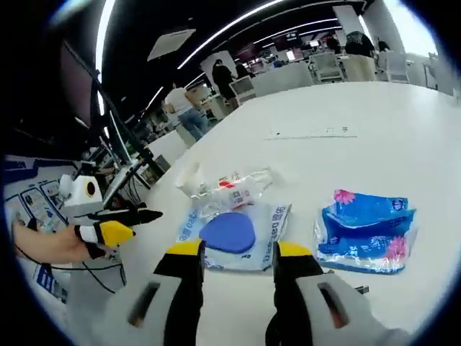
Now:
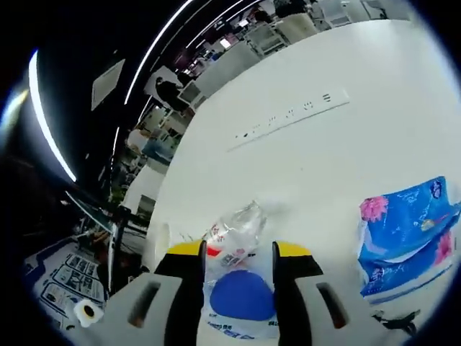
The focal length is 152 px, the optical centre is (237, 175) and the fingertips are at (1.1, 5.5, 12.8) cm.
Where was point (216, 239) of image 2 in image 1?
[235, 178]
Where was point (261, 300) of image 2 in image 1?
[244, 237]
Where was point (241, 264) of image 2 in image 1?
[240, 208]
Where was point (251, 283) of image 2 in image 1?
[242, 224]
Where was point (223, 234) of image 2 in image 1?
[241, 177]
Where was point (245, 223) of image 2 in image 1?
[257, 177]
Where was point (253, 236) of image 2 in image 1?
[259, 191]
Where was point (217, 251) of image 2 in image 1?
[232, 185]
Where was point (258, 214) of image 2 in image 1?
[268, 177]
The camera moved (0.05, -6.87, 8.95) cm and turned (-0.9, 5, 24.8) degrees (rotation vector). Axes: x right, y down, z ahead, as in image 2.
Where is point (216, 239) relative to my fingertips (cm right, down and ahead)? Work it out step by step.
Same point in image 1: (235, 178)
Lens distortion: small
Without the rotation = (235, 178) rotated by (0.9, -5, -24.8) degrees = (223, 179)
Shift in y = 179 - 239 = -60 px
Pixels from centre = 179 - 175 = 4 px
Depth = (focal length * move down - pixels from centre * move ahead) / shift = (152 * (-6.87) - 4 * 8.95) / (-60) = (-1044.24 - 35.8) / (-60) = -1080.04 / (-60) = 18.0 cm
Right of the camera: about -2.7 cm
Down from the camera: about 8.2 cm
Offset = (right, down, depth) - fingertips = (-2.7, 8.2, 18.0) - (1.1, 5.5, 12.8) = (-3.8, 2.7, 5.2) cm
Between the fingers? no
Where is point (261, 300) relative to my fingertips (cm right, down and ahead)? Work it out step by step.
Same point in image 1: (244, 237)
Lens distortion: too large to triangulate
Depth: about 13.5 cm
Right of the camera: about 2.8 cm
Down from the camera: about 15.0 cm
Offset = (right, down, depth) - fingertips = (2.8, 15.0, 13.5) - (1.1, 5.5, 12.8) = (1.7, 9.5, 0.7) cm
Between the fingers? no
